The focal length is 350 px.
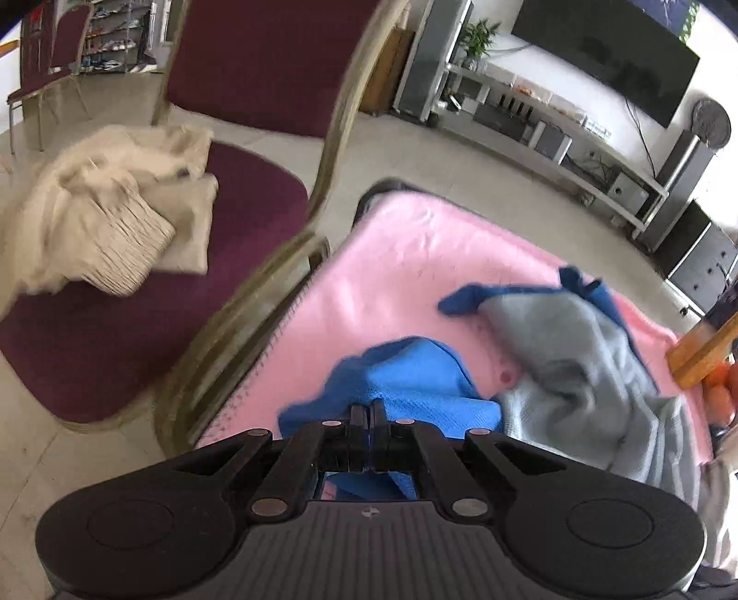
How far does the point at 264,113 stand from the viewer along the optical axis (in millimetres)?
356

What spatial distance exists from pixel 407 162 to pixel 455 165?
0.319 m

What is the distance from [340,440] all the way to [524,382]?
10.14 inches

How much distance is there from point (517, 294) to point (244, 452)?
35.1 cm

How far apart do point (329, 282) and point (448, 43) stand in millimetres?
2022

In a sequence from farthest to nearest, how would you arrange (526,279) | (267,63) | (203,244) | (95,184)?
(526,279), (267,63), (203,244), (95,184)

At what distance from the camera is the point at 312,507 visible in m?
0.060

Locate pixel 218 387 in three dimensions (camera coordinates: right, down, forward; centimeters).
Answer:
(-13.8, 5.5, 28.2)

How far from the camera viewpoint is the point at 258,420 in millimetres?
250

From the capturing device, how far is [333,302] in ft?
1.090

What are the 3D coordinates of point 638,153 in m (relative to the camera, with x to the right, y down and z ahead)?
(1.742, -1.136, 1.542)

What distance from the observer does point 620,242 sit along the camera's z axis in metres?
1.755

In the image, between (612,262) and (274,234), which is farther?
(612,262)

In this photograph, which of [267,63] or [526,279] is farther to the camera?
[526,279]

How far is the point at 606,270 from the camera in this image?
145.0 centimetres

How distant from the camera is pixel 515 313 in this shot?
1.135ft

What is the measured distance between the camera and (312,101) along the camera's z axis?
0.337 m

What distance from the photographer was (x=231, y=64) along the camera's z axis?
32.2 cm

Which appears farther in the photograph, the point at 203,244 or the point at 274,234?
the point at 274,234

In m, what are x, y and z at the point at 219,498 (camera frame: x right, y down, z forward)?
(-0.031, 0.035, 0.059)

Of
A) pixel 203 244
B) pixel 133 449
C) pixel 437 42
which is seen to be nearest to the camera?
pixel 203 244

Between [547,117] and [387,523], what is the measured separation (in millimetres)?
2329

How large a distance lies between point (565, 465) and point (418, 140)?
2.036m
